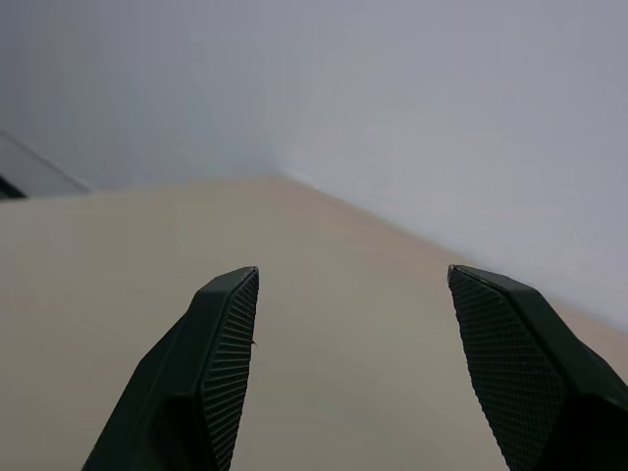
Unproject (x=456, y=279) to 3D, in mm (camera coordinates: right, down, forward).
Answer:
(38, 11, 100)

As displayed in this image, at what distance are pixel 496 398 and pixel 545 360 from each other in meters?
0.020

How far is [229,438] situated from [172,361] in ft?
0.071

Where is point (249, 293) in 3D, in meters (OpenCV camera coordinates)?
(-0.015, 0.013, 0.092)

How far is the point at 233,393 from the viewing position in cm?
7.5

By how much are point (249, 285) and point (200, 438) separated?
37 millimetres

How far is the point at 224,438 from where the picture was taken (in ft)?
0.229

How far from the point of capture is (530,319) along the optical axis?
6.9cm

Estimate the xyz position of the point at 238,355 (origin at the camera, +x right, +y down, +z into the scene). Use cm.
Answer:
(-1.5, 2.4, 7.9)

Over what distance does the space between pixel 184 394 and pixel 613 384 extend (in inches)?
2.57

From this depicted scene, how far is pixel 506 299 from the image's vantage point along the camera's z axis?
0.247 ft

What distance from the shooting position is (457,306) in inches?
3.93

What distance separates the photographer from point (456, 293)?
0.329 feet

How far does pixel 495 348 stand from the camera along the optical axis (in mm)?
78

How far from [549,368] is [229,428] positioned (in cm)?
5.7

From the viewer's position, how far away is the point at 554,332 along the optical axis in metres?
0.067

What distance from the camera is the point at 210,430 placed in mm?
63
